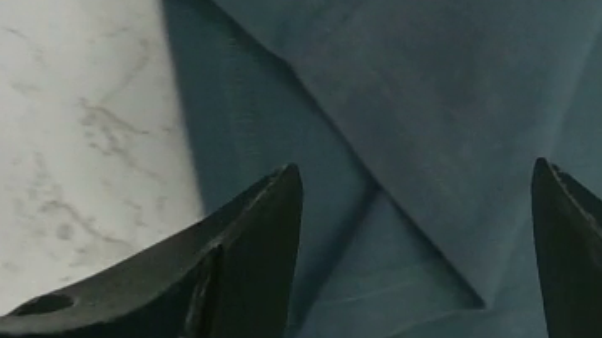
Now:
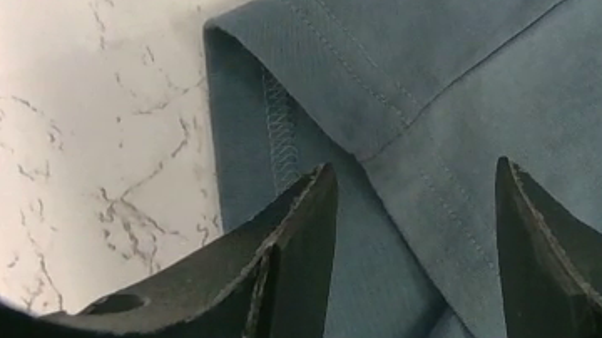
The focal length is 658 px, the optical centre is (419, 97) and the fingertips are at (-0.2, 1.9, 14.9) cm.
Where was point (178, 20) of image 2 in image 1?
out of view
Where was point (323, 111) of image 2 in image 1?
[257, 26]
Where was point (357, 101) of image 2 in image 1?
[285, 16]
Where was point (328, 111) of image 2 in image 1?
[262, 26]
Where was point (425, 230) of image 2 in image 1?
[355, 122]
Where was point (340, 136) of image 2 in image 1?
[273, 46]
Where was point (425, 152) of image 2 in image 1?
[349, 56]
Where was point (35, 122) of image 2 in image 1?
[23, 47]
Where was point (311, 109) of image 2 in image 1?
[247, 26]
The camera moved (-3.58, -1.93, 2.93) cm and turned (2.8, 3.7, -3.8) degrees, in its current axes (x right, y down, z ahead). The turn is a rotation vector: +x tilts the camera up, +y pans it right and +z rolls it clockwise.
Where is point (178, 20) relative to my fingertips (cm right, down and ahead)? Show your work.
Same point in image 1: out of view, so can't triangulate
Depth ≈ 15.9 cm
Right of the camera = (x - centre x) × depth / focal length = (178 - 419) × 15.9 / 658 = -5.8 cm
Down from the camera = (y - centre y) × depth / focal length = (20 - 97) × 15.9 / 658 = -1.9 cm
From the fingertips = (right, down, depth) - fingertips = (-5.8, -1.9, 15.9) - (-0.2, 1.9, 14.9) = (-5.6, -3.8, 1.0) cm
Between the fingers? no
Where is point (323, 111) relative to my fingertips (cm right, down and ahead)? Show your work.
Same point in image 1: (257, 26)
Lens distortion: small
Corrected for the turn = (257, 26) rotated by (-2.8, -3.7, 3.8) degrees = (216, 45)
Shift in x = 216 - 323 = -107 px
Pixels from centre = 216 - 419 = -203 px
Depth = (focal length × move right - pixels from centre × move ahead) / shift = (658 × (-3.58) - (-203) × 2.93) / (-107) = (-2355.64 - (-594.79)) / (-107) = -1760.85 / (-107) = 16.5 cm
Right of the camera = (x - centre x) × depth / focal length = (323 - 419) × 16.5 / 658 = -2.4 cm
Down from the camera = (y - centre y) × depth / focal length = (111 - 97) × 16.5 / 658 = 0.4 cm
From the fingertips = (right, down, depth) - fingertips = (-2.4, 0.4, 16.5) - (-0.2, 1.9, 14.9) = (-2.2, -1.5, 1.6) cm
Between the fingers? no
